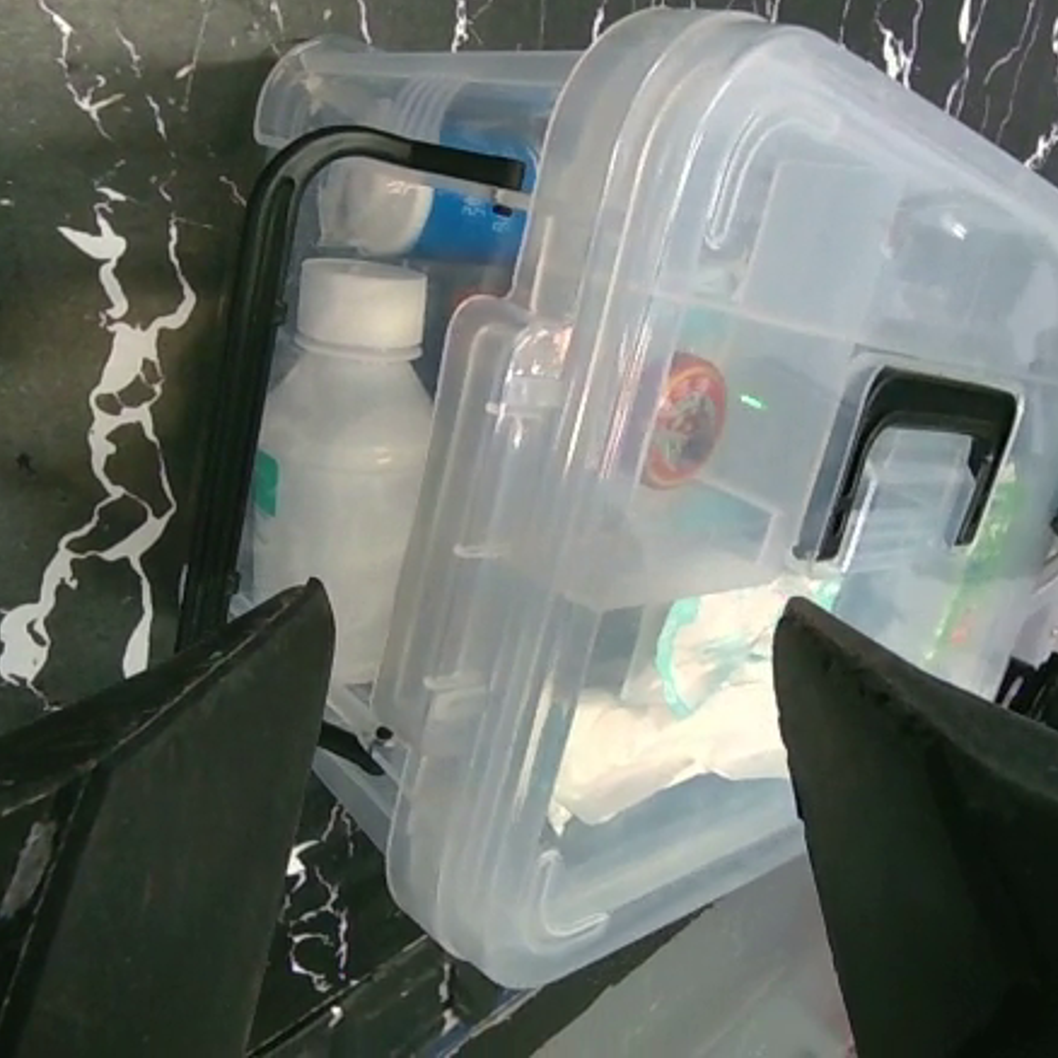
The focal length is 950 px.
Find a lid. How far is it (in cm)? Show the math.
Pixel: (803, 344)
Endpoints: (550, 980), (882, 75)
Apparent size = √((882 − 550)² + (980 − 75)²) = 964 px
Real size ≈ 16.2 cm
Distance = focal length × real size / apparent size = 950 × 16.2 / 964 = 16.0 cm
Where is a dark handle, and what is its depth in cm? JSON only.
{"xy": [904, 399], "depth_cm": 19.2}
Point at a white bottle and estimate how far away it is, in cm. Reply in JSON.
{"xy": [346, 419], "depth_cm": 20.9}
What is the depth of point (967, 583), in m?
0.272
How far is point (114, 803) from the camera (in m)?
0.076
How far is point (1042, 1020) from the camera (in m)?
0.068
